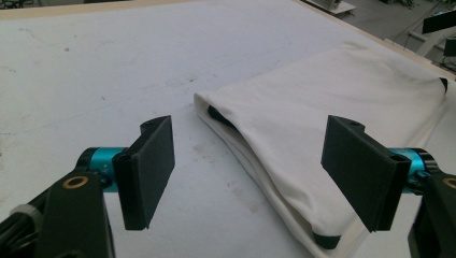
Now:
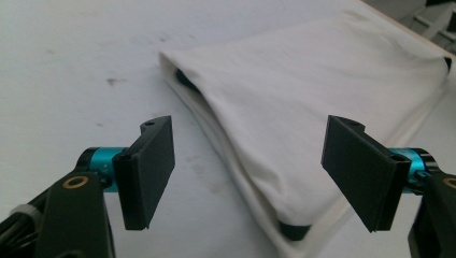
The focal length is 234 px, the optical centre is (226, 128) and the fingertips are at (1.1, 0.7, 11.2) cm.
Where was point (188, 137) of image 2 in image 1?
[225, 164]
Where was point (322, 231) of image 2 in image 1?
[350, 241]
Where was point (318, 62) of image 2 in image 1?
[328, 91]
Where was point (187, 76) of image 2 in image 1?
[220, 112]
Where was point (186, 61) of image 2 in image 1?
[216, 98]
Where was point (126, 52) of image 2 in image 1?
[163, 93]
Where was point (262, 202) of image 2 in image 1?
[297, 218]
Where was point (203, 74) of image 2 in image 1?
[233, 109]
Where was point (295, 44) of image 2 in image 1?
[305, 76]
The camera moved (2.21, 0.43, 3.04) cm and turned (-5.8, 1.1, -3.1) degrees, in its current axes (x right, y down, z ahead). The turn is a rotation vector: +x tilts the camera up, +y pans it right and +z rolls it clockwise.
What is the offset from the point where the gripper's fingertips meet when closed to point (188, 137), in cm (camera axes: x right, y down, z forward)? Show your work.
Same point in image 1: (225, 164)
Lens distortion: small
With the camera's turn undone = (225, 164) rotated by (5.8, -1.1, 3.1) degrees = (219, 140)
Parallax in x = 219 − 188 = 31 px
Pixels from centre = 219 − 226 = -7 px
Depth = (focal length × move right − pixels from centre × move ahead) ÷ parallax = (234 × 2.21 − (-7) × 3.04) ÷ 31 = (517.14 − (-21.28)) ÷ 31 = 538.42 ÷ 31 = 17.4 cm
Right of the camera = (x − centre x) × depth ÷ focal length = (188 − 226) × 17.4 ÷ 234 = -2.8 cm
Down from the camera = (y − centre y) × depth ÷ focal length = (137 − 128) × 17.4 ÷ 234 = 0.7 cm
Offset = (right, down, depth) − fingertips = (-2.8, 0.7, 17.4) − (1.1, 0.7, 11.2) = (-3.9, 0.0, 6.2) cm
Is that point where the fingertips would close? no
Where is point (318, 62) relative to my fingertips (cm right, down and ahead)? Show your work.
Same point in image 1: (328, 91)
Lens distortion: small
With the camera's turn undone = (328, 91) rotated by (5.8, -1.1, 3.1) degrees = (327, 72)
Parallax in y = 72 − 62 = 10 px
Pixels from centre = 72 − 128 = -56 px
Depth = (focal length × move down − pixels from centre × move ahead) ÷ parallax = (234 × 0.43 − (-56) × 3.04) ÷ 10 = (100.62 − (-170.24)) ÷ 10 = 270.86 ÷ 10 = 27.1 cm
Right of the camera = (x − centre x) × depth ÷ focal length = (318 − 226) × 27.1 ÷ 234 = 10.7 cm
Down from the camera = (y − centre y) × depth ÷ focal length = (62 − 128) × 27.1 ÷ 234 = -7.6 cm
Offset = (right, down, depth) − fingertips = (10.7, -7.6, 27.1) − (1.1, 0.7, 11.2) = (9.6, -8.3, 15.9) cm
Is that point where the fingertips would close? no
